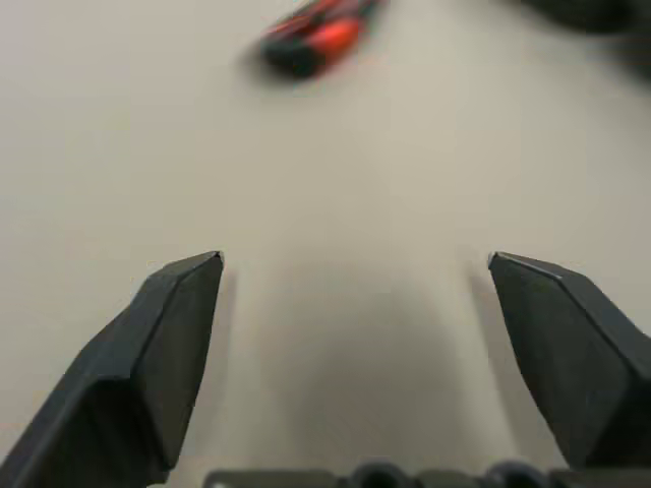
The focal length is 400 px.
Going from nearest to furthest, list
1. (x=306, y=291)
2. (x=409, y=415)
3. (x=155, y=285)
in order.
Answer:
(x=155, y=285), (x=409, y=415), (x=306, y=291)

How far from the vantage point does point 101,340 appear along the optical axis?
0.208ft

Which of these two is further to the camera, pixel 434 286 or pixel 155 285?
pixel 434 286

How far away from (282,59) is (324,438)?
15.6cm

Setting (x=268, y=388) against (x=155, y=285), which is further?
(x=268, y=388)

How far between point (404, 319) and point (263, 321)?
39 millimetres

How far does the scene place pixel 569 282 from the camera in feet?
0.243

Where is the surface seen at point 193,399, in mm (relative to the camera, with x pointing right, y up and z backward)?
(-27, -31, -81)

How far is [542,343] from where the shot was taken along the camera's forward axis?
3.11 inches

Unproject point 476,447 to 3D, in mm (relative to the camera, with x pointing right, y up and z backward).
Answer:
(33, -45, -90)

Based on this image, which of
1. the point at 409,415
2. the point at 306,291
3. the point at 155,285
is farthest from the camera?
the point at 306,291

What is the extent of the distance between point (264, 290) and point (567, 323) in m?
0.076

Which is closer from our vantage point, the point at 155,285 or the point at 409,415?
the point at 155,285

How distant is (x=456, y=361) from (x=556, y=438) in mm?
32

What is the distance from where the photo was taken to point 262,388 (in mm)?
99

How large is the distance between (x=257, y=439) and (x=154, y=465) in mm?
28

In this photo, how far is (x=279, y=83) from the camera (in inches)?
7.31

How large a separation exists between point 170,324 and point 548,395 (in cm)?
7.0

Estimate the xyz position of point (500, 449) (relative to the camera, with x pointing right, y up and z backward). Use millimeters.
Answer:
(39, -45, -89)

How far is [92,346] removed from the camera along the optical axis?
0.205 ft

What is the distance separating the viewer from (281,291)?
11.7 cm

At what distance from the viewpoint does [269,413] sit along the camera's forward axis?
0.095m

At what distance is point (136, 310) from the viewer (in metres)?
0.067
